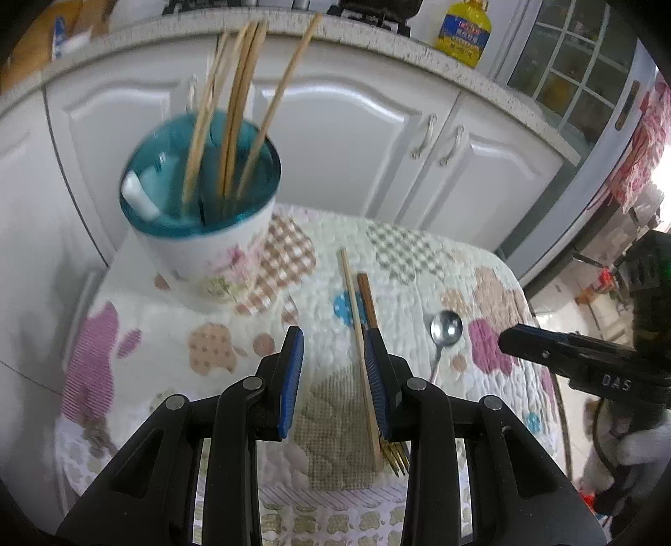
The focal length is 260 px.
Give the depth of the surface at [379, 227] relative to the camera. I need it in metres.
Approx. 0.343 m.
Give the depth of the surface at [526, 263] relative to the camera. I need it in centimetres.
Approx. 68.8 cm.
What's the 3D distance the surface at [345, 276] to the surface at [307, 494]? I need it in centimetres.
Approx. 21.7 cm.
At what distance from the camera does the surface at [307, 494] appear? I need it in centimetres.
Approx. 14.5 cm.
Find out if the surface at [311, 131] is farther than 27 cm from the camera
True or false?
True.
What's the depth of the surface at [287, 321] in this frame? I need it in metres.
Approx. 0.235 m.
